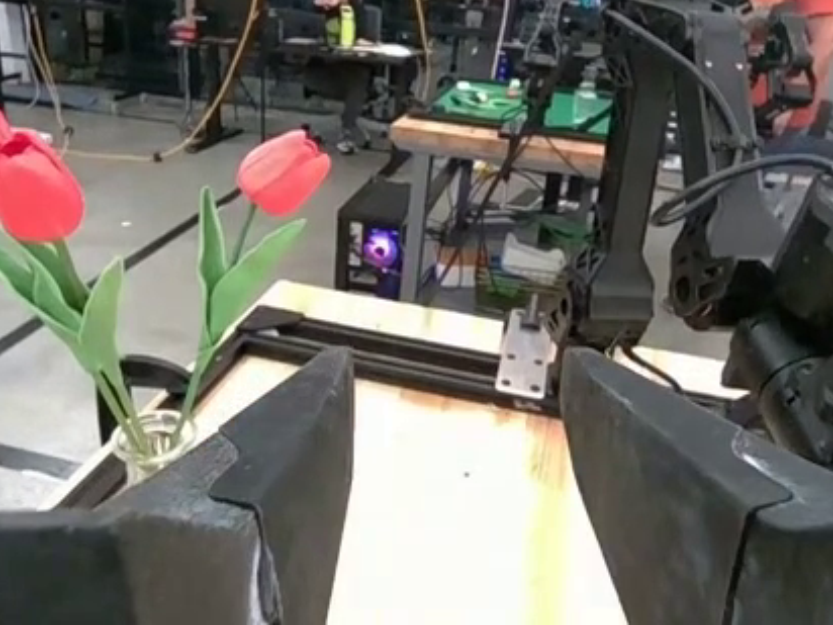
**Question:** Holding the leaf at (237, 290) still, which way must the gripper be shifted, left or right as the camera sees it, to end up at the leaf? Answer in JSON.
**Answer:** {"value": "left"}

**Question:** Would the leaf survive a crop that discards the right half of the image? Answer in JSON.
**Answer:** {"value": "yes"}

